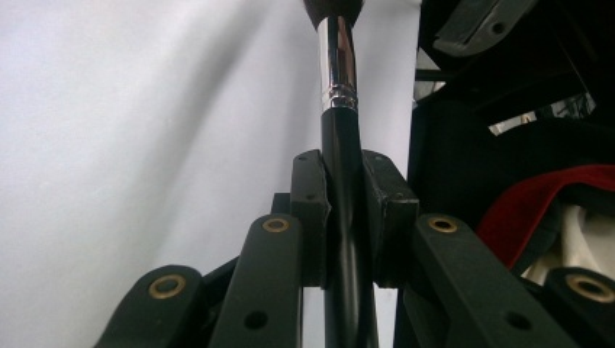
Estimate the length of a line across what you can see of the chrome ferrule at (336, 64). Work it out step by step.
Physical size ≈ 1.1 cm
Edges: (321, 65), (354, 63)
Size in pixels = √((354 − 321)² + (65 − 63)²) = 33 px
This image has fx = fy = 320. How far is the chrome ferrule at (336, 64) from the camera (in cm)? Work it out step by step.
Depth = focal length × physical size ÷ size in pixels = 320 × 1.1 ÷ 33 = 10.7 cm
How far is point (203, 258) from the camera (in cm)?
12.6
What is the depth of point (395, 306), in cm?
17.9
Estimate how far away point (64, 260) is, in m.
0.10
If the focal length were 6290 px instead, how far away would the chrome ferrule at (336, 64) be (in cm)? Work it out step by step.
Depth = focal length × physical size ÷ size in pixels = 6290 × 1.1 ÷ 33 = 209.7 cm
